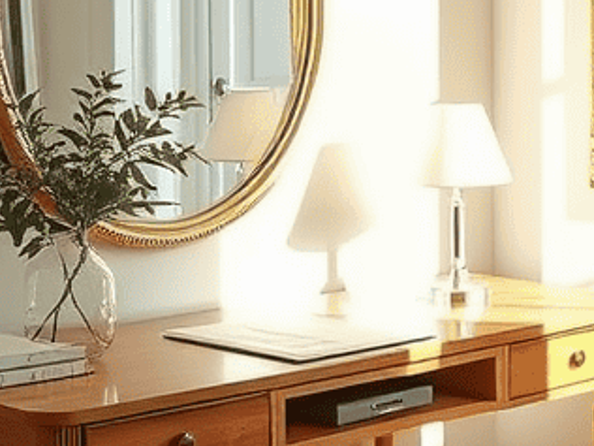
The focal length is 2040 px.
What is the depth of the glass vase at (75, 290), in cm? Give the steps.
Edge pixels: (70, 236), (70, 344)
True size ≈ 18.4 cm
Size in pixels = 344 − 236 = 108 px
Depth = focal length × true size ÷ size in pixels = 2040 × 18.4 ÷ 108 = 347.6 cm
